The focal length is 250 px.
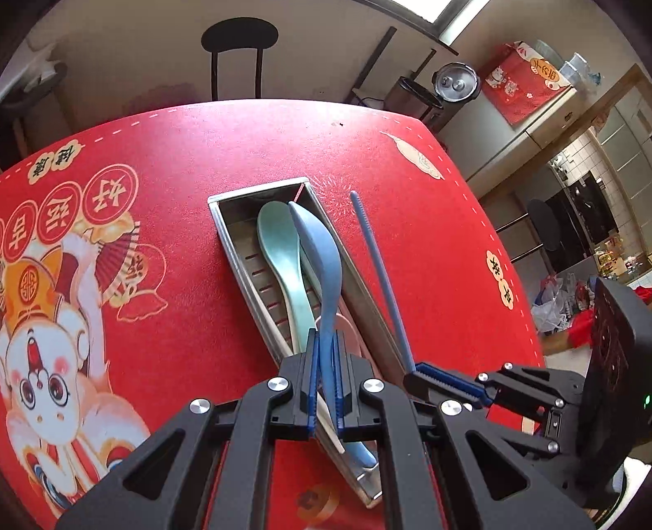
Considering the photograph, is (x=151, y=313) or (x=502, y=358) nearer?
(x=151, y=313)

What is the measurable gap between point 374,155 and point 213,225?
26.6 centimetres

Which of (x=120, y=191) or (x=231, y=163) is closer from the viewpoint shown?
(x=120, y=191)

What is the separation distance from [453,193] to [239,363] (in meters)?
0.440

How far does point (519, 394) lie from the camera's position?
11.0 centimetres

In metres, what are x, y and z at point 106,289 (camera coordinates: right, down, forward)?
(-0.189, 0.020, 0.157)

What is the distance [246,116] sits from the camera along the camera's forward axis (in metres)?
0.296

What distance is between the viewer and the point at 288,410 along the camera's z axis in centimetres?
7.1

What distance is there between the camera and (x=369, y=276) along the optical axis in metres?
0.266

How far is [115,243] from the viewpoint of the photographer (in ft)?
0.570

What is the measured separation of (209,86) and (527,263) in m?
3.165

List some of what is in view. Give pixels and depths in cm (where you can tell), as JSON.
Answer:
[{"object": "chopstick", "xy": [380, 268], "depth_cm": 16.1}, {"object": "long steel utensil tray", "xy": [232, 238]}, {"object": "blue spoon", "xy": [320, 252], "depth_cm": 11.6}]

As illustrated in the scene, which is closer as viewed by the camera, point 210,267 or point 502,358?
point 210,267

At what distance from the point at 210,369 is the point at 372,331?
0.140 meters

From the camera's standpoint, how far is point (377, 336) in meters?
0.208

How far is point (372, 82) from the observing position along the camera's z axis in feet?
3.689

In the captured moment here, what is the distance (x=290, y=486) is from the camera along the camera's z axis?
15.1cm

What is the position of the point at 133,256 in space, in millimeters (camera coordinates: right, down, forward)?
(-171, -9, 178)
